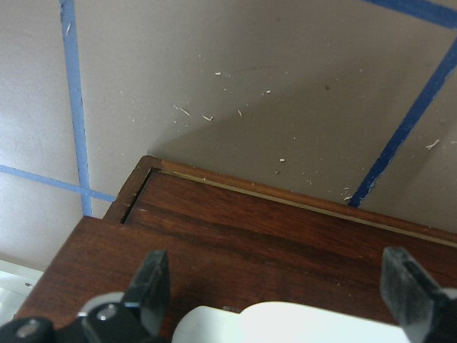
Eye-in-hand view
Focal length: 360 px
I need to move sideways to line up with the handle at 288,325, and the move is 1.0cm right.
In the gripper's frame, the handle at 288,325 sits relative to its pointing line, up or down, at 5.4cm down.
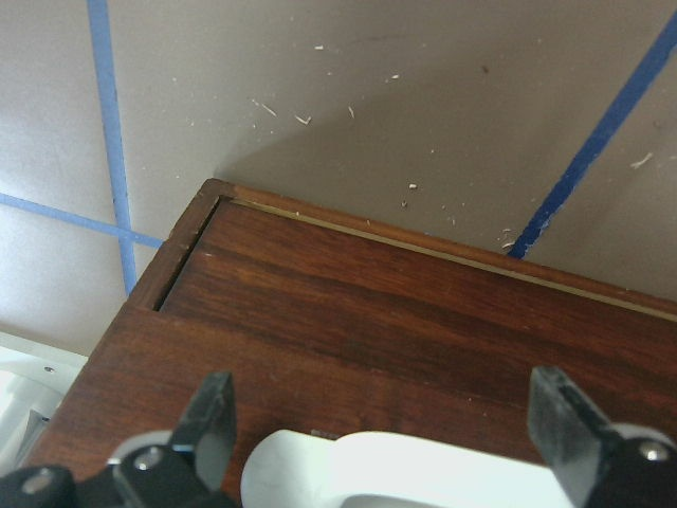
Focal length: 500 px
I need to move sideways to line up with the handle at 402,471, and the move is 0.9cm right.
In the gripper's frame, the handle at 402,471 sits relative to its pointing line, up or down, at 4.8cm down.
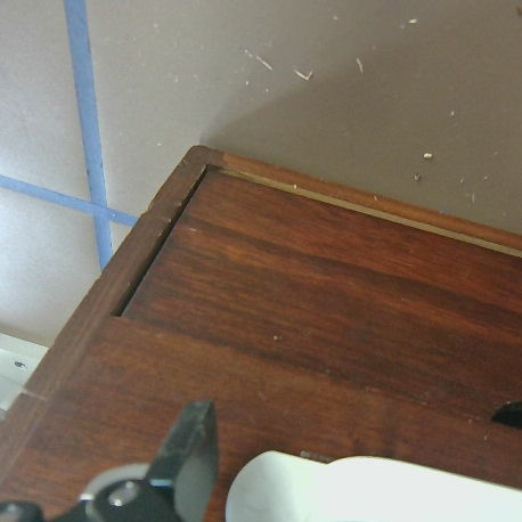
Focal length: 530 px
I need to move sideways to line up with the white bar handle at 398,502, and the move is 0.9cm right.
In the gripper's frame, the white bar handle at 398,502 sits relative to its pointing line, up or down, at 4.2cm down.
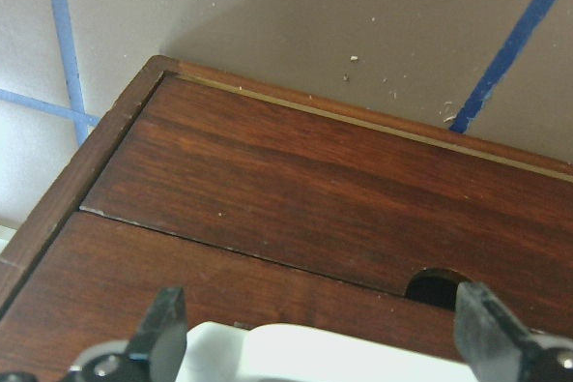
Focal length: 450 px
I need to move sideways to line up with the white handle at 349,365, and the move is 1.3cm right.
In the gripper's frame, the white handle at 349,365 sits relative to its pointing line, up or down, at 4.1cm down.
